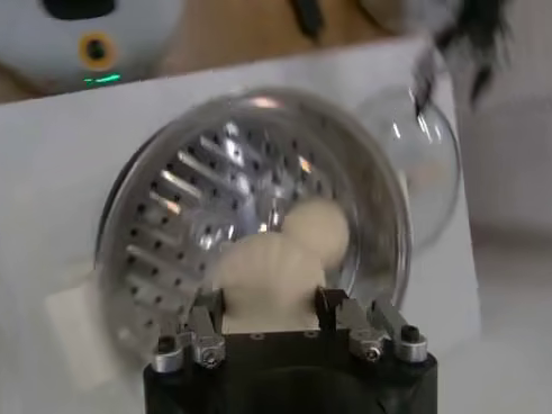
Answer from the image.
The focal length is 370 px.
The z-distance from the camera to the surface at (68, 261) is 44 cm.
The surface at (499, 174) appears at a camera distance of 93 cm.
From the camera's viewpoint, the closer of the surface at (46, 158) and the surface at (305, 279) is the surface at (305, 279).
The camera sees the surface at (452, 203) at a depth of 70 cm.
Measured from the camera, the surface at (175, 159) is 35 cm away.
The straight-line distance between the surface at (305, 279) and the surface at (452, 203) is 57 cm.
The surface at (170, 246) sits 35 cm from the camera.
